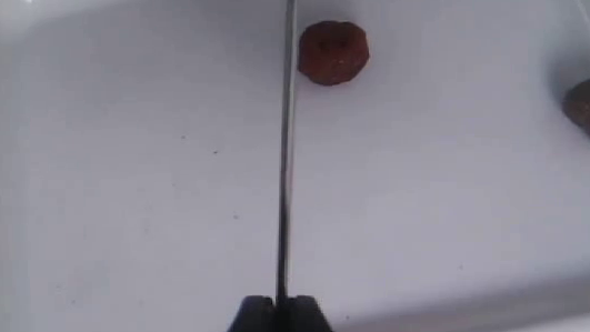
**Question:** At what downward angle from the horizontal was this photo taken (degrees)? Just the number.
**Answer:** 69

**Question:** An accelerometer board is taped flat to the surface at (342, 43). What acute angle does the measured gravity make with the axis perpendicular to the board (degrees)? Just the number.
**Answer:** 1

